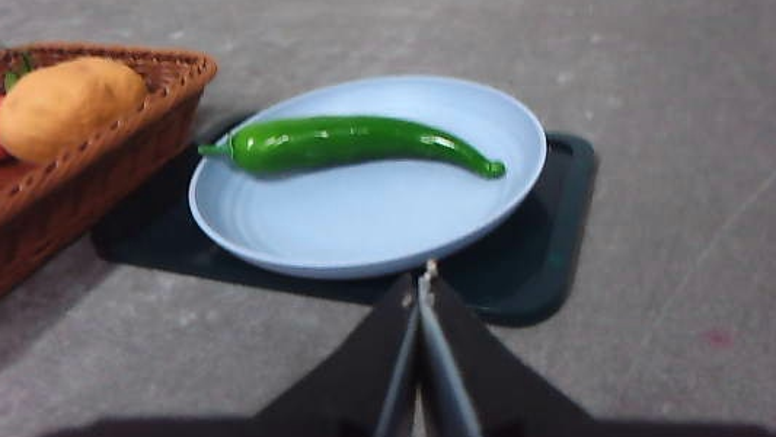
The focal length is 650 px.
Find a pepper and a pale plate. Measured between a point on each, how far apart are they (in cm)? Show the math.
Pepper: at (272, 146), depth ≈ 38.5 cm
Pale plate: at (367, 219), depth ≈ 36.2 cm
Difference in the image plane ≈ 7.1 cm
Depth difference = 38.5 - 36.2 = 2.3 cm
Straight-line distance = sqrt(difference in the image plane^2 + depth difference^2) = sqrt(7.1^2 + 2.3^2) = 7.5 cm
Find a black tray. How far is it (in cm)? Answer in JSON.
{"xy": [513, 276], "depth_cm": 31.4}
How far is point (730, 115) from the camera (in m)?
0.423
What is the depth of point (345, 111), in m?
0.439
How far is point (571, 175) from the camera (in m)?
0.381
